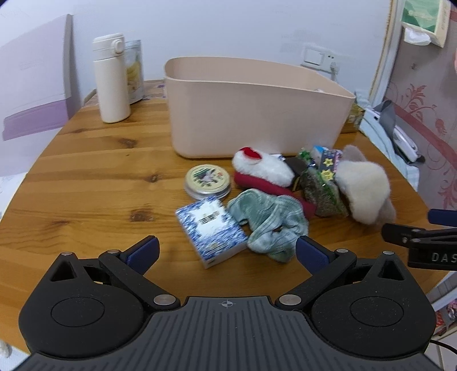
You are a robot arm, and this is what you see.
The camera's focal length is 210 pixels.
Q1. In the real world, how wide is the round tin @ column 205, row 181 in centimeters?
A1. 5.1 cm

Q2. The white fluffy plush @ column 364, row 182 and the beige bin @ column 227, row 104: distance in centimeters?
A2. 19.5 cm

